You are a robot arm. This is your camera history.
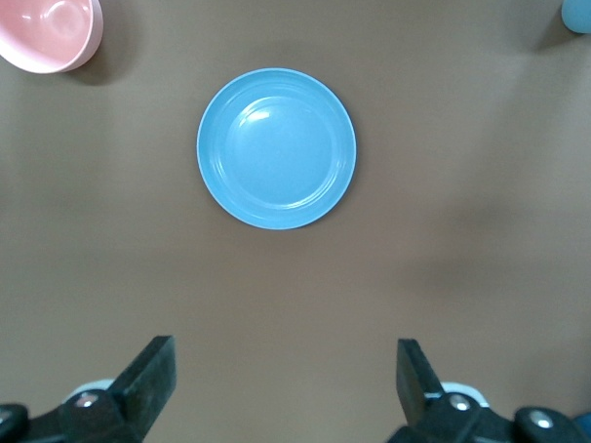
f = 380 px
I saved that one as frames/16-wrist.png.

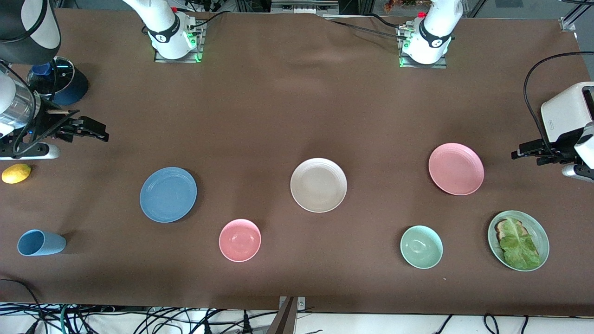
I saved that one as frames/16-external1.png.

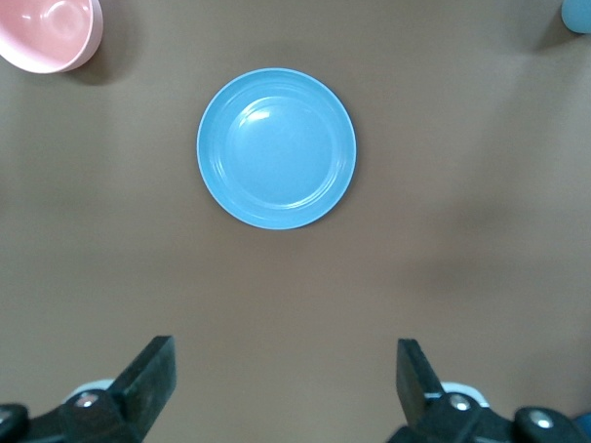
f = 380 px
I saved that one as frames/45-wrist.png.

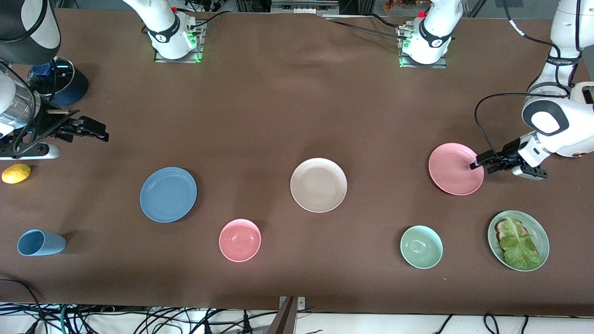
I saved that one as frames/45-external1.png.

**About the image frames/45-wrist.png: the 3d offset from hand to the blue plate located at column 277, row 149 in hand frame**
34 mm left, 99 mm up and 336 mm forward

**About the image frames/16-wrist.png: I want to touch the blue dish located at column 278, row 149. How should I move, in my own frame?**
32 mm left, 99 mm up and 336 mm forward

